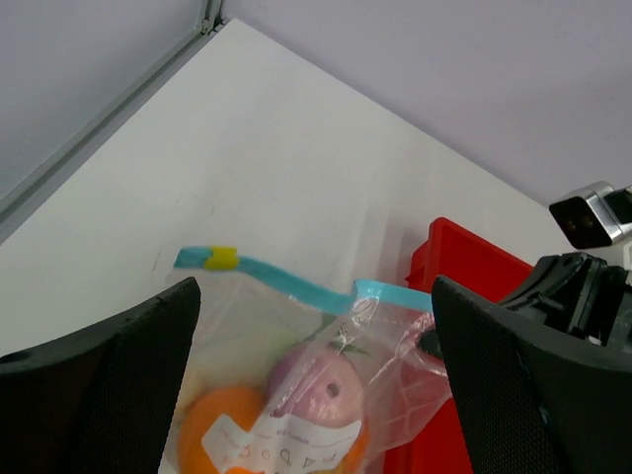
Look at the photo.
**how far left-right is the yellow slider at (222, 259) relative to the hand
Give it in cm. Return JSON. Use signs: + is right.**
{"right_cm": -10.4}

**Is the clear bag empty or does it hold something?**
The clear bag has round orange and purple items in it.

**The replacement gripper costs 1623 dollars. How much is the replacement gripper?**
The replacement gripper costs 1623 dollars.

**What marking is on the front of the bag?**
There is a whitish label strip with faint writing on the front of the bag.

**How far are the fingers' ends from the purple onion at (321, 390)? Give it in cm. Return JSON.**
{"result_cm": 14.4}

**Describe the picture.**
A clear plastic bag with a blue top strip, holding orange and purple round items, sits on a white surface between dark gripper fingers, with a red bin and another black gripper at the right.

